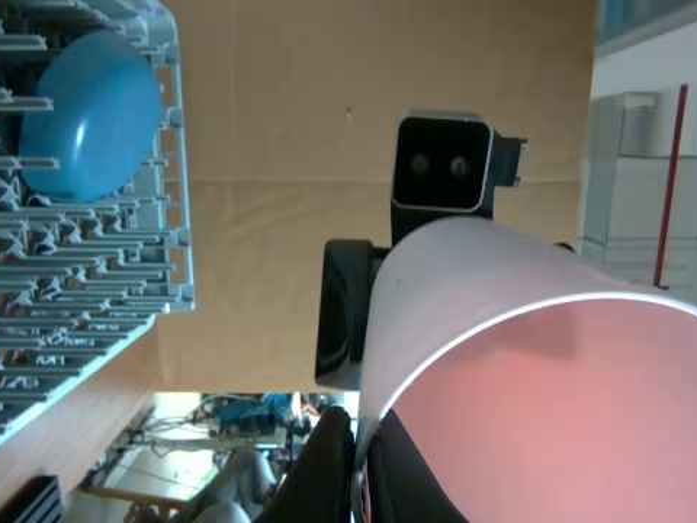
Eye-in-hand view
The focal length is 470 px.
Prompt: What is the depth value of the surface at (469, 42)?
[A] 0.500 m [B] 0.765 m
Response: [B] 0.765 m

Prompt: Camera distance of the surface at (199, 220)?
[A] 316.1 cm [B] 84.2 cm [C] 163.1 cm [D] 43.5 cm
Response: [B] 84.2 cm

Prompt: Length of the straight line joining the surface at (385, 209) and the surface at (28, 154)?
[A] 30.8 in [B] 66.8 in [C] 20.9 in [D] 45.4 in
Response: [C] 20.9 in

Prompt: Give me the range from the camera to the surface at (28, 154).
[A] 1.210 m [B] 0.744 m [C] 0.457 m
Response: [C] 0.457 m

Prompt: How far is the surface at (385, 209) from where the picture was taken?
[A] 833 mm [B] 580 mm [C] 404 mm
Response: [A] 833 mm

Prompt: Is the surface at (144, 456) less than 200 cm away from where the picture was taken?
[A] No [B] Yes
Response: [A] No

